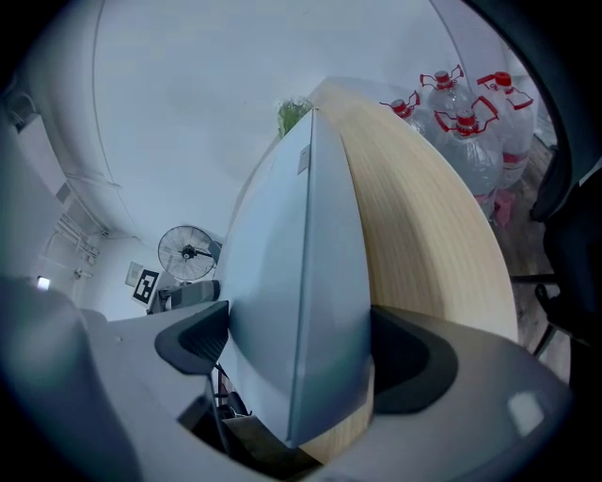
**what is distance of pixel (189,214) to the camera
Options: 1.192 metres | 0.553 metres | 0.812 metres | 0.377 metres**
1.192 metres

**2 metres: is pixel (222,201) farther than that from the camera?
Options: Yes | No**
No

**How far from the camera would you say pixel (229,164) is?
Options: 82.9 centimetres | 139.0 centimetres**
82.9 centimetres

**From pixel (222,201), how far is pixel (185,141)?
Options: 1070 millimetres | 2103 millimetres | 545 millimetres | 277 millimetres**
545 millimetres

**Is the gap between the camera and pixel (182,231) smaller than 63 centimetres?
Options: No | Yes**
No

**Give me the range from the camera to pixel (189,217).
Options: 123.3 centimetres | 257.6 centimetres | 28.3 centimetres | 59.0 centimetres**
123.3 centimetres

